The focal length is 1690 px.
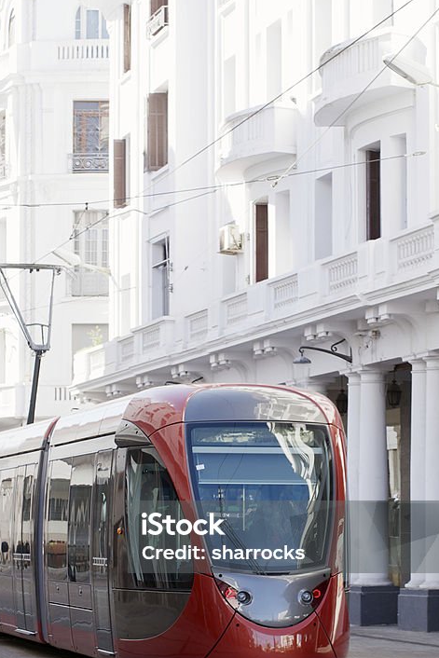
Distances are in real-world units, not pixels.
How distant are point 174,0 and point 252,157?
6.33 m

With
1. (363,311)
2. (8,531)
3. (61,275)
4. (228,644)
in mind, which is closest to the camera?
(228,644)

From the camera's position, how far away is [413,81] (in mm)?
26358

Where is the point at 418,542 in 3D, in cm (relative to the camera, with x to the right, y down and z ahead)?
(320, 343, 2703)

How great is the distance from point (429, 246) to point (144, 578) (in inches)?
407

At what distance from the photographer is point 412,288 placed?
25.2 metres

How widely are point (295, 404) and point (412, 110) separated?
12.1m

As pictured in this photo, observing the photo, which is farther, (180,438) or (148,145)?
(148,145)

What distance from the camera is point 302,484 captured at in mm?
16197

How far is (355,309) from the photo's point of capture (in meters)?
27.4

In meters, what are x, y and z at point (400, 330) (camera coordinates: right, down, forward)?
(2.94, 0.02, 27.50)

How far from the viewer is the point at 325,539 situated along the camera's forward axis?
16.1 meters

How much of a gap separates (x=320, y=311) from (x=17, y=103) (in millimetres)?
25790

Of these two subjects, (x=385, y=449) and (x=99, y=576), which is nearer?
(x=99, y=576)

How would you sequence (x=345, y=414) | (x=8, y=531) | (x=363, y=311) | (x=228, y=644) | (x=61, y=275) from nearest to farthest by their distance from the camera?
(x=228, y=644), (x=8, y=531), (x=363, y=311), (x=345, y=414), (x=61, y=275)

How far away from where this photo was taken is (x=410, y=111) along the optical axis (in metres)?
27.7

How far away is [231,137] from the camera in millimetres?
32846

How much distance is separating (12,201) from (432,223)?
28.9 meters

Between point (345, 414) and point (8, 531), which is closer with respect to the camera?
point (8, 531)

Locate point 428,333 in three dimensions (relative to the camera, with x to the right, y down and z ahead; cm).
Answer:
(329, 7, 2666)

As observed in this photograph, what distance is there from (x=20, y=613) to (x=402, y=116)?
11.2m

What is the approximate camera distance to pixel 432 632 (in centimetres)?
2595

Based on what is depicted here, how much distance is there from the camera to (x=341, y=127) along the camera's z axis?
97.7 feet
